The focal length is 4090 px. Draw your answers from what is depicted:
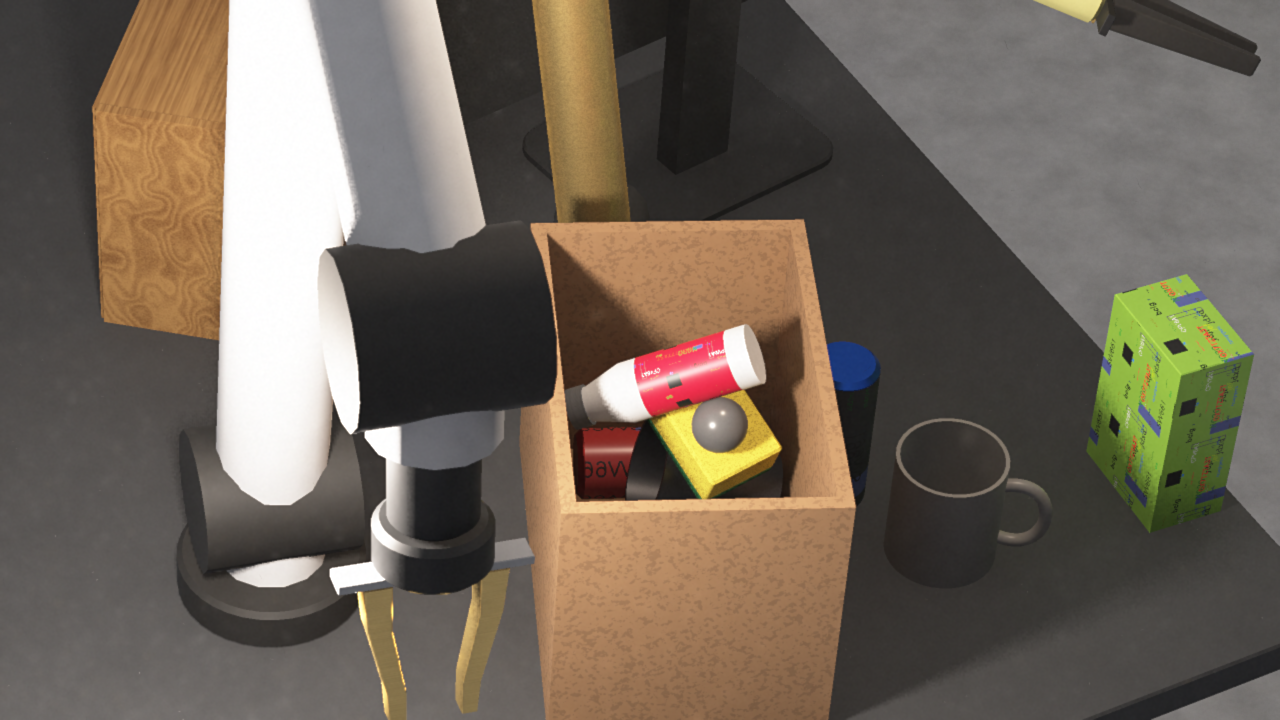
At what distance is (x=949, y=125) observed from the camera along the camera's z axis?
14.642ft

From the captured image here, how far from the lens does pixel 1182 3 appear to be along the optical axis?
4651 mm

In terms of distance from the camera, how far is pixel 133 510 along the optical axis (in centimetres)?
303.5

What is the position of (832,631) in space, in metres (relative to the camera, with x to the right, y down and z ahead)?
(0.134, 0.189, 2.846)

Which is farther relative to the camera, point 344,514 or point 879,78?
point 879,78

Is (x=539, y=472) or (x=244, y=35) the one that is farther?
(x=539, y=472)

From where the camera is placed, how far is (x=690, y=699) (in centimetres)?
288.1

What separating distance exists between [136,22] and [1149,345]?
80.8 centimetres

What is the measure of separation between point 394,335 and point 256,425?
0.588 meters

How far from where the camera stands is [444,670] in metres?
2.933

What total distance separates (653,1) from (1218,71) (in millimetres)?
1468

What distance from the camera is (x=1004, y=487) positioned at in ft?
9.801

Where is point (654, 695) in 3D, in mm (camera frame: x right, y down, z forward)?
(10, 236, 2875)

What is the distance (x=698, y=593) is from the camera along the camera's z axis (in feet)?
9.215

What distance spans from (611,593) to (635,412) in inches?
5.97

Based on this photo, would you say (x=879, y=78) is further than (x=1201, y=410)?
Yes

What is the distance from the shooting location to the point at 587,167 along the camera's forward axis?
3.038 m

